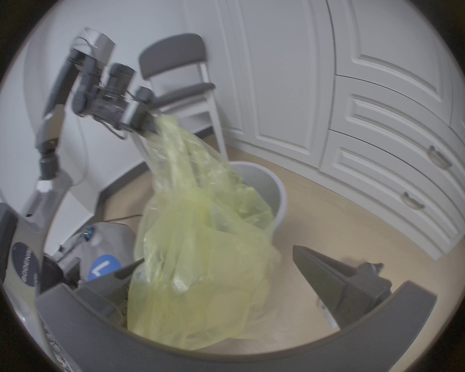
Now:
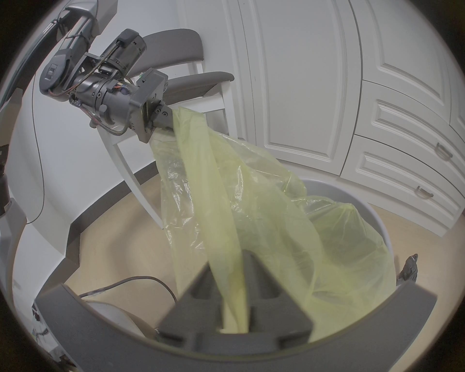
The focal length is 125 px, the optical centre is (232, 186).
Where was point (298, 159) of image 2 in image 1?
[283, 150]
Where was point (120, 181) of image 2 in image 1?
[141, 161]
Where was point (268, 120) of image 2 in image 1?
[258, 115]
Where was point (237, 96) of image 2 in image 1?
[234, 94]
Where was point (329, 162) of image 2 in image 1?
[309, 154]
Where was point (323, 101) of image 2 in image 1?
[300, 98]
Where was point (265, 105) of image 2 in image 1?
[254, 102]
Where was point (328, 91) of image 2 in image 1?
[303, 89]
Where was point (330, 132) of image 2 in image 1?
[307, 127]
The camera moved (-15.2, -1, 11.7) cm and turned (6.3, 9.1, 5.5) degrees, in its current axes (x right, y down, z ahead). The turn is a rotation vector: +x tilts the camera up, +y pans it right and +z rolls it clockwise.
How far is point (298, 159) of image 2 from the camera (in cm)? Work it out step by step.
Same point in image 1: (283, 150)
Lens distortion: too large to triangulate
Estimated depth ≈ 50.0 cm
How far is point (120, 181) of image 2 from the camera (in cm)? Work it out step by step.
Same point in image 1: (141, 161)
Lens distortion: too large to triangulate
Estimated depth ≈ 62.7 cm
